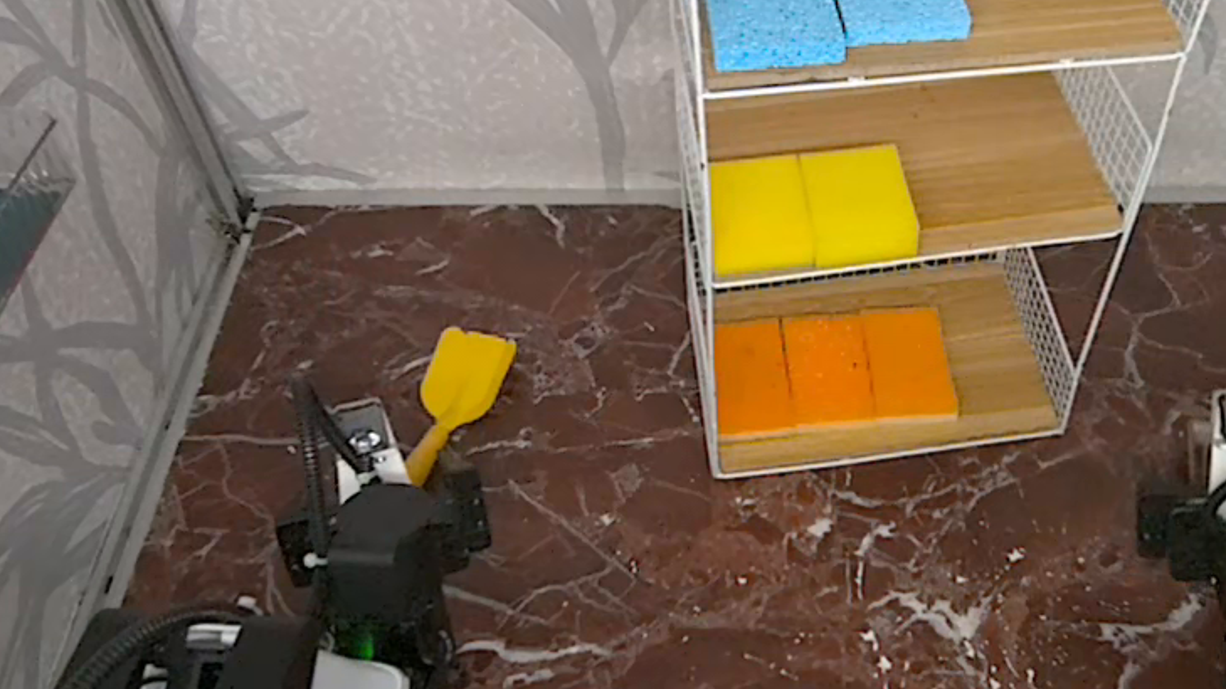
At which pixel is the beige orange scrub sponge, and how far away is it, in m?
(771, 372), 1.068 m
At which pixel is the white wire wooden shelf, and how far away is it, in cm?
(934, 39), 74.2 cm
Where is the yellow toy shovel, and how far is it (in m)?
(466, 377), 1.092 m
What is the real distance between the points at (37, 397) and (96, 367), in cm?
8.3
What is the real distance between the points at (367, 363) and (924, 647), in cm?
55.0
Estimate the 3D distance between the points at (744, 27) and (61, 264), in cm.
64.1
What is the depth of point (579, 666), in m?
0.929
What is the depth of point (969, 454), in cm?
105.5
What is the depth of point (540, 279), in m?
1.178
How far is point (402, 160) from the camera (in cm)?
124.5
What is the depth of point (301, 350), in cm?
112.7
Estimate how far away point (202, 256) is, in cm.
124.7
